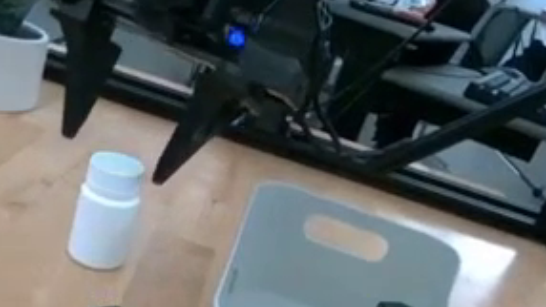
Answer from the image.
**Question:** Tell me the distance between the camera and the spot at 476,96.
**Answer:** 1175 millimetres or so.

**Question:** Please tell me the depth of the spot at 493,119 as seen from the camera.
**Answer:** Maybe 741 millimetres.

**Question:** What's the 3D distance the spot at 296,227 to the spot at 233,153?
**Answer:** It's about 299 millimetres.

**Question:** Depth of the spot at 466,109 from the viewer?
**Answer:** 1145 millimetres or so.

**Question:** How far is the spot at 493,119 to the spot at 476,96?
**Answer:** Just about 453 millimetres.

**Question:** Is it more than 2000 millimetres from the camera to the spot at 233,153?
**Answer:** No.

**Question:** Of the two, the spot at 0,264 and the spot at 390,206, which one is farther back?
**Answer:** The spot at 390,206 is deeper.

